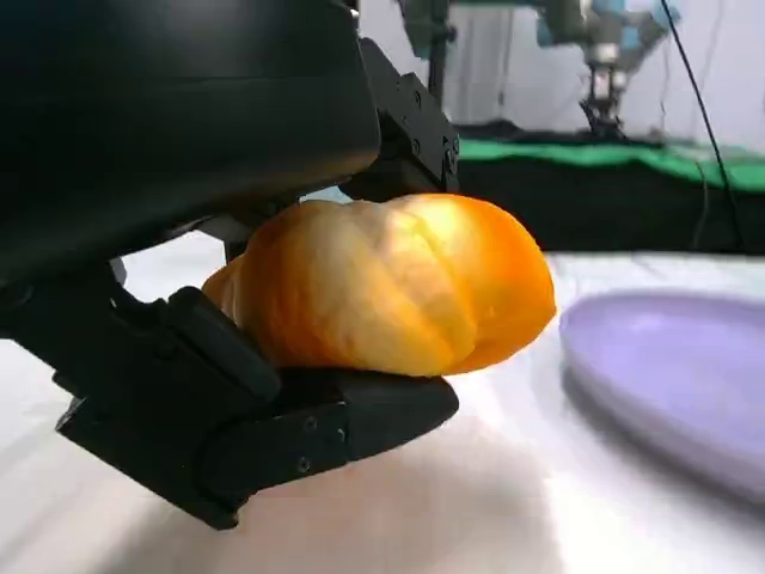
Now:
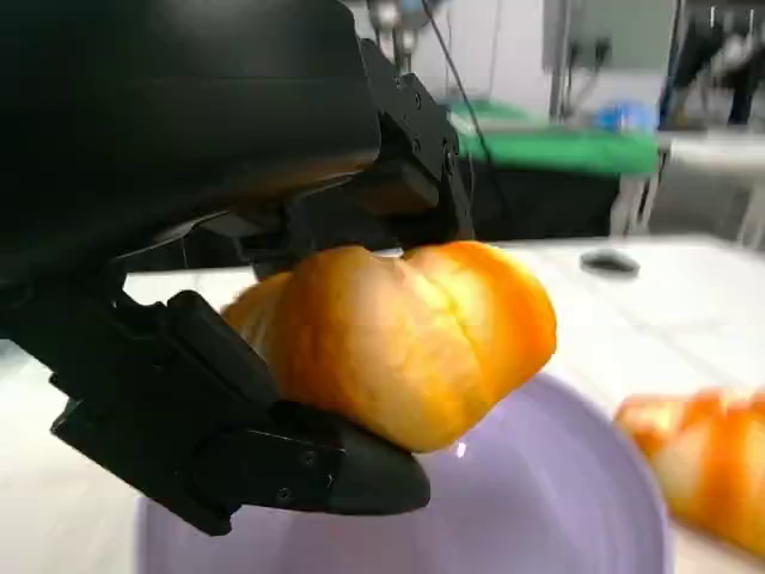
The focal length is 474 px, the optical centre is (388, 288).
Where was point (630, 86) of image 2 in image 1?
out of view
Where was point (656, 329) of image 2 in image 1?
out of view
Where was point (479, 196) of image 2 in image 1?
[711, 223]
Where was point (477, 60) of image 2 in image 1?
[686, 101]
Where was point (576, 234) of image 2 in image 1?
out of view
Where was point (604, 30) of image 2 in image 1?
out of view
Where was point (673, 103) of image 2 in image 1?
out of view
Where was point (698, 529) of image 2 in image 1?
out of view
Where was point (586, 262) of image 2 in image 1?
out of view
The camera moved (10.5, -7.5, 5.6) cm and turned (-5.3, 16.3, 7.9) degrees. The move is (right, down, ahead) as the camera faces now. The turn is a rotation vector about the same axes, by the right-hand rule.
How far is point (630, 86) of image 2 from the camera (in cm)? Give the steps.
In image 1: out of view, so can't triangulate
Depth by eye ≈ 135.4 cm
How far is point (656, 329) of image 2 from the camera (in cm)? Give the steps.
In image 1: out of view, so can't triangulate
Depth by eye ≈ 36.2 cm
